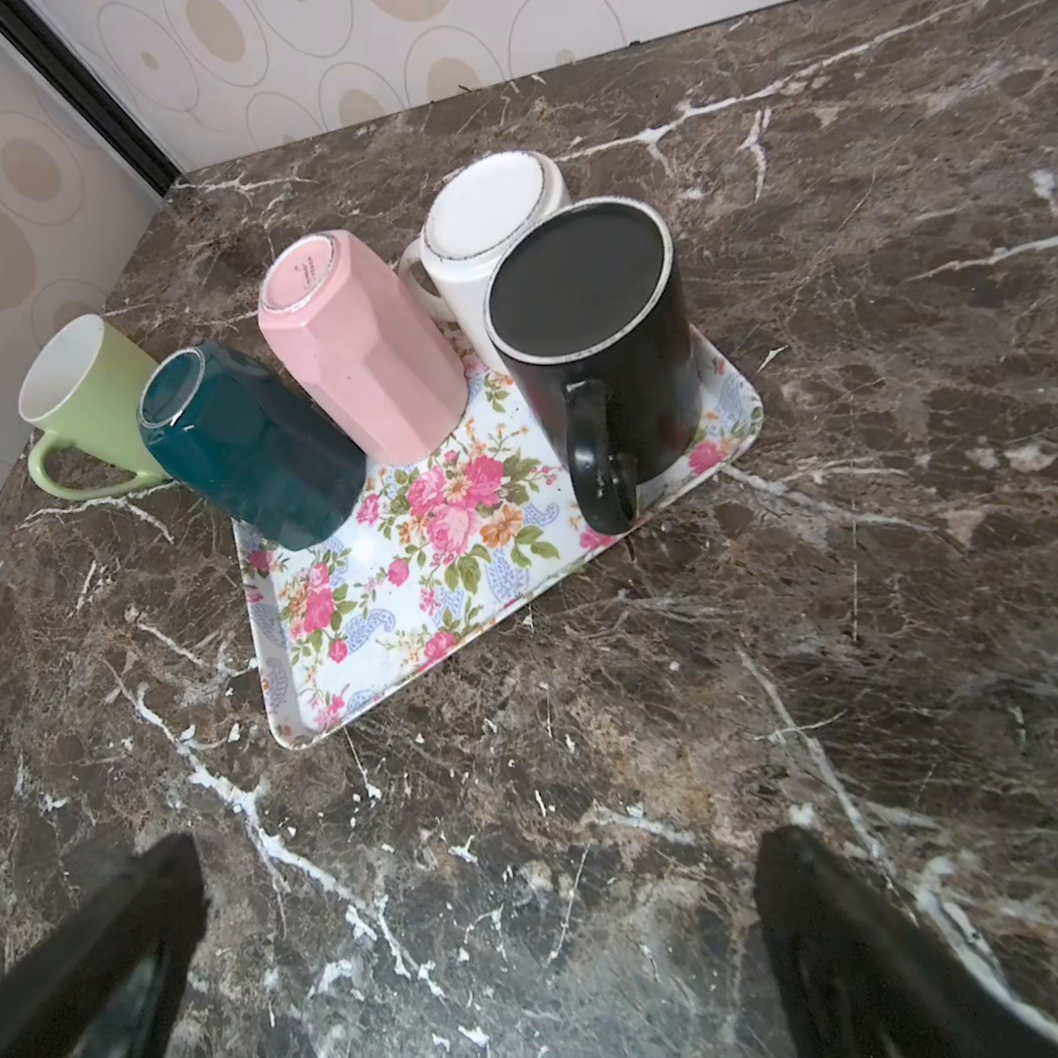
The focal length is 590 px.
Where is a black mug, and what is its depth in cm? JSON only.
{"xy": [586, 321], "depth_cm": 22.8}
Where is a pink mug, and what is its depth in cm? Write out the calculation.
Position in the image: (352, 336)
Edges: (309, 393), (415, 303)
Span in the image = √((415 − 309)² + (393 − 303)²) = 139 px
True span ≈ 7.2 cm
Depth = focal length × true span ÷ span in the image = 590 × 7.2 ÷ 139 = 30.6 cm
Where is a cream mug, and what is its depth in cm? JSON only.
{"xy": [504, 192], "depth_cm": 30.1}
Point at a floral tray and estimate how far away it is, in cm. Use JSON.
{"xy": [463, 534], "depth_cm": 33.2}
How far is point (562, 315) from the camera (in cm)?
23.5
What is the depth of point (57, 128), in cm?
67.6
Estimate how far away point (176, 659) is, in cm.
39.9
